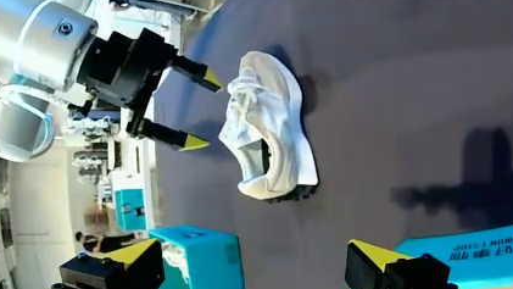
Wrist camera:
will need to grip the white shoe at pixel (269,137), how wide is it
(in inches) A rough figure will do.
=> 6 in
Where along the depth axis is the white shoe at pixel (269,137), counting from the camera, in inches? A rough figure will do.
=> I'd estimate 15 in.
